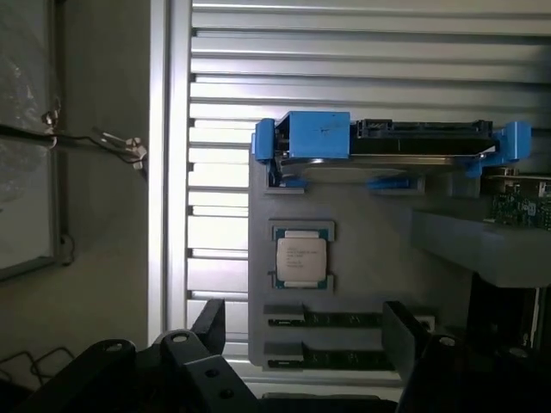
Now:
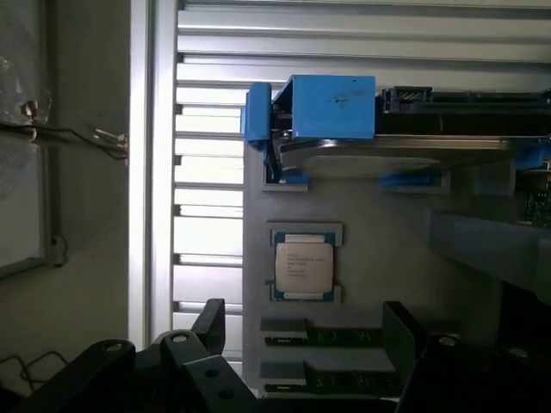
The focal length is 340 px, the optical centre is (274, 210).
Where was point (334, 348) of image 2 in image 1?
[327, 329]
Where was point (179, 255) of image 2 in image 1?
[192, 249]
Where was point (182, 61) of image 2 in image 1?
[195, 81]
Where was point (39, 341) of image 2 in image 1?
[48, 337]
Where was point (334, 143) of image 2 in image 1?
[321, 160]
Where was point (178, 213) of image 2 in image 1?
[191, 213]
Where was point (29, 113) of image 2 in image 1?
[50, 121]
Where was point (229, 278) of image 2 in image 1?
[236, 269]
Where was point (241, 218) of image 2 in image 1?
[247, 216]
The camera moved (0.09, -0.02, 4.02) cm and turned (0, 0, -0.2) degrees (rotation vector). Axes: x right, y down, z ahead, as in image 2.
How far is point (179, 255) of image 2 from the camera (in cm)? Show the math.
Match in image 1: (192, 249)
Lens distortion: small
Without the rotation = (192, 249) rotated by (0, 0, 0.2) degrees = (192, 249)
Parallax in x = 192 - 179 = 13 px
Pixels from centre = 192 - 274 = -82 px
Depth = (focal length × move right - pixels from centre × move ahead) / parallax = (340 × 0.09 - (-82) × 4.02) / 13 = (30.6 - (-329.64)) / 13 = 360.24 / 13 = 27.7 cm
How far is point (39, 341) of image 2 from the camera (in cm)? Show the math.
Match in image 1: (48, 337)
Lens distortion: small
Without the rotation = (48, 337) rotated by (0, 0, 0.2) degrees = (48, 336)
Parallax in x = 48 - 39 = 9 px, too small to triangulate
Depth by eye ≈ 114.8 cm
